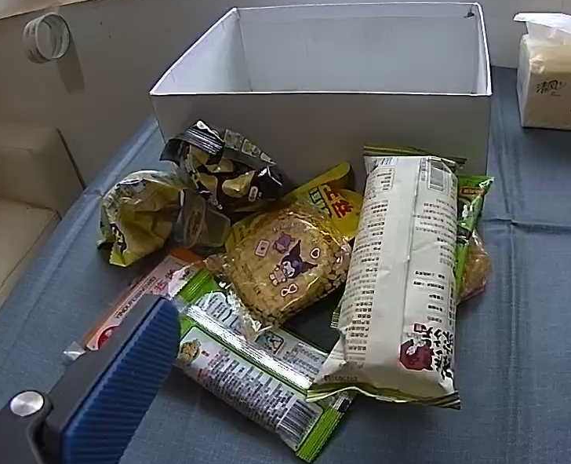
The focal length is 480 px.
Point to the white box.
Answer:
[330,89]

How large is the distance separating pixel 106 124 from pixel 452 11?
0.677 meters

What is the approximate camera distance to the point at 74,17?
2.366 ft

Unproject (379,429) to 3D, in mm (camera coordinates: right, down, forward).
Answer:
(54, 127, 286)

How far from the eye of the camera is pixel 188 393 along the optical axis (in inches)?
12.93

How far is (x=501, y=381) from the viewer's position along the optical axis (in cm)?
28.6

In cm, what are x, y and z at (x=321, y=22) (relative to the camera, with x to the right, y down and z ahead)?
(3.5, -23.5, 50.9)

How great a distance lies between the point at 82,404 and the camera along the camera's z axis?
79 millimetres

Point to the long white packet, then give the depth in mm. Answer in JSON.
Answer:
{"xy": [405, 278], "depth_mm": 260}

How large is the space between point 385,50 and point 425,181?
27.1 centimetres

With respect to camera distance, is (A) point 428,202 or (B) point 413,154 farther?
(B) point 413,154

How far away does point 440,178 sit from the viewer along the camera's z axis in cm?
30.4

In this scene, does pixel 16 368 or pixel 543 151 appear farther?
pixel 543 151

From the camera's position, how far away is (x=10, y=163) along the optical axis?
929mm

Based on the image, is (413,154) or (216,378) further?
(413,154)

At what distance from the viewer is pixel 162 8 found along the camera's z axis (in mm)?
661

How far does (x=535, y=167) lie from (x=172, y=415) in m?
0.386

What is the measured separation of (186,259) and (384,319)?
0.678 feet

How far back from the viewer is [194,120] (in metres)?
0.404
